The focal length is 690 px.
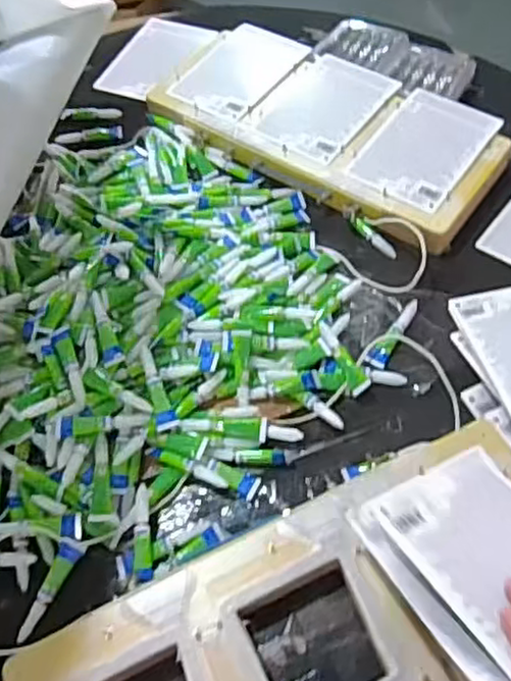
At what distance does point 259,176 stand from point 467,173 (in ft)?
0.78

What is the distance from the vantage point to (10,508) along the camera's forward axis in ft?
2.06

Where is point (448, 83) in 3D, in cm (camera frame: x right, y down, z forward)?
(24.3, -32.6, 84.2)

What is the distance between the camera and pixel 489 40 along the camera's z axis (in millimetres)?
2129

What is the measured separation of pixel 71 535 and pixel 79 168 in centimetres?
43.9

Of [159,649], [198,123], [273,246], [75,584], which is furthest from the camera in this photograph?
[198,123]

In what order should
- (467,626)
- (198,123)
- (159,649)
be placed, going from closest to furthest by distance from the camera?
(467,626)
(159,649)
(198,123)

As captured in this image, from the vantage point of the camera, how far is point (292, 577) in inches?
21.74

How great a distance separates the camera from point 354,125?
2.601ft

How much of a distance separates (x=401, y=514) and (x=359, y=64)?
0.63 meters

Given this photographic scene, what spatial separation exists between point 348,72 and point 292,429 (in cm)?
47.4

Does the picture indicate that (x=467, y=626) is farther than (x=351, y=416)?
No

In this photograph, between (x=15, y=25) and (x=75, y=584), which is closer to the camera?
(x=75, y=584)

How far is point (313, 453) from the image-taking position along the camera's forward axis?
0.64 m

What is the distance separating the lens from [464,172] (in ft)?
2.41

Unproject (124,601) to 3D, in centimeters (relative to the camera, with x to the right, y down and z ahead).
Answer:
(-10.0, 19.8, 55.6)

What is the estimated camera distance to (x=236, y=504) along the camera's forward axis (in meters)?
0.62

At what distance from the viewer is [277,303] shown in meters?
0.69

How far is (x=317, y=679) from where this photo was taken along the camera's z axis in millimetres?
549

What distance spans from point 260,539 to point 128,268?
11.75 inches

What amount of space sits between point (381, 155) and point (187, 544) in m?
0.46

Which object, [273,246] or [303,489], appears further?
[273,246]

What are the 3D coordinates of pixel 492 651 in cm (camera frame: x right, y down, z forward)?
(13.6, 17.7, 41.2)
